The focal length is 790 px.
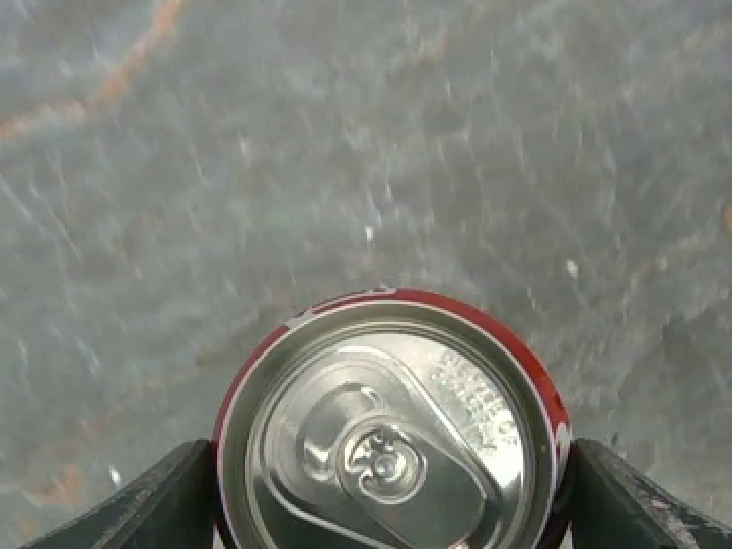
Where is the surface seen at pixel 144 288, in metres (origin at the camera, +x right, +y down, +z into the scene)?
(-0.086, 0.006, 0.313)

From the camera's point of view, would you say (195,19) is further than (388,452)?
Yes

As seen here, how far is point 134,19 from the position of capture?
0.346 meters

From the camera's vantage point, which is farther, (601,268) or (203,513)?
(601,268)

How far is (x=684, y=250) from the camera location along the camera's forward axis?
0.304 metres

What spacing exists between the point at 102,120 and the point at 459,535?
26.6 cm

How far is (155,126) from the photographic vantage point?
33.2 cm

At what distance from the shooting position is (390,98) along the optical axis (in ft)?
1.079

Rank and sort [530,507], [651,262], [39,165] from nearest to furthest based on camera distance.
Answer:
1. [530,507]
2. [651,262]
3. [39,165]

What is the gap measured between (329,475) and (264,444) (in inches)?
0.46

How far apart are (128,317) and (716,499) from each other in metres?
0.232

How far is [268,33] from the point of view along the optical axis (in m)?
0.340

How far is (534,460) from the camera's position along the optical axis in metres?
0.123

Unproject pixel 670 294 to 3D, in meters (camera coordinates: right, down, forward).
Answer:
(0.117, 0.008, 0.299)

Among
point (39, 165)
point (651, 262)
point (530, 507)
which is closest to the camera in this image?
point (530, 507)

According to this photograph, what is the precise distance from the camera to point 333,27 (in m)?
0.339

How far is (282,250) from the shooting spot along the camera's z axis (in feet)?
1.029

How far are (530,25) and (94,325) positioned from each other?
213 millimetres

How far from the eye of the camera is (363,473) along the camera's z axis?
12.5cm

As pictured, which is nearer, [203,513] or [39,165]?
[203,513]

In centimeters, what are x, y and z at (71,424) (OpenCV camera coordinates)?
(-11.1, 5.7, 29.9)

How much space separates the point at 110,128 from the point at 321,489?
0.247 meters
